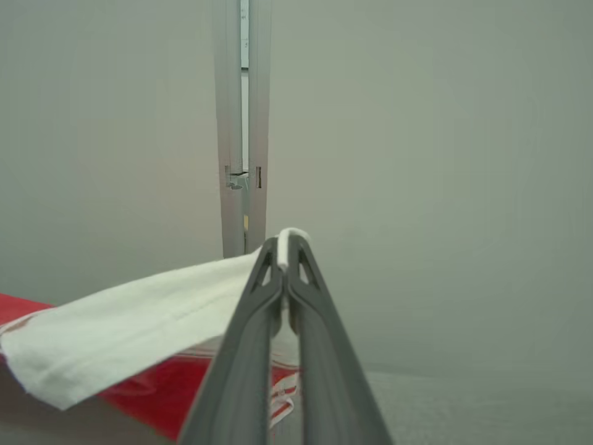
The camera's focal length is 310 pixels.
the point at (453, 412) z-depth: 27.7 centimeters
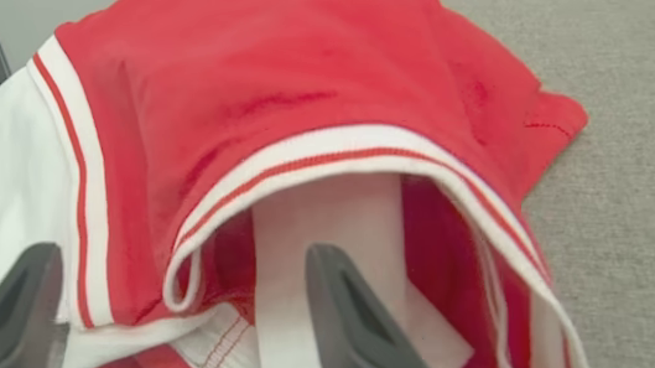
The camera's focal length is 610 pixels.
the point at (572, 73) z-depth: 32.8 centimeters
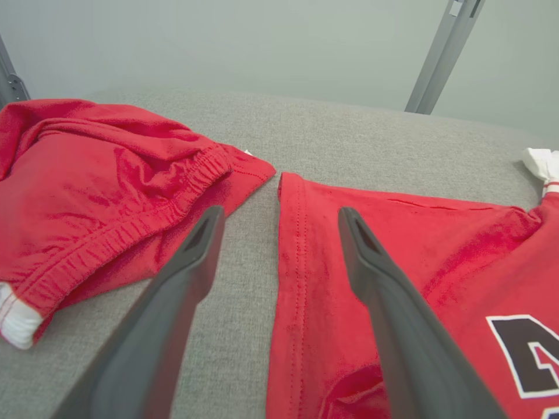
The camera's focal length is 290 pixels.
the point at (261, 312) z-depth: 16.4 centimeters
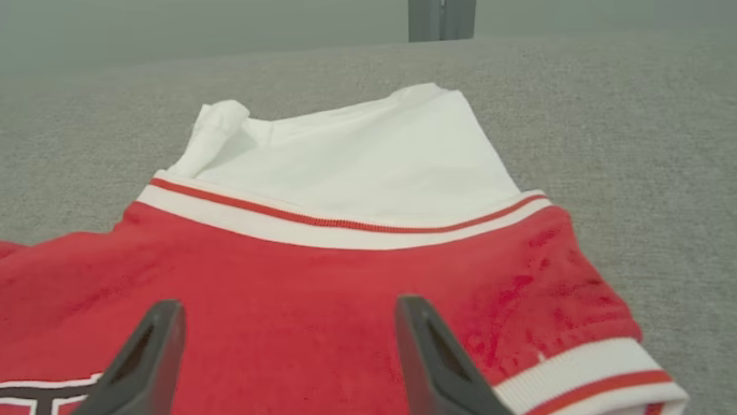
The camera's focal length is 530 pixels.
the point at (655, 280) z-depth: 18.9 centimeters
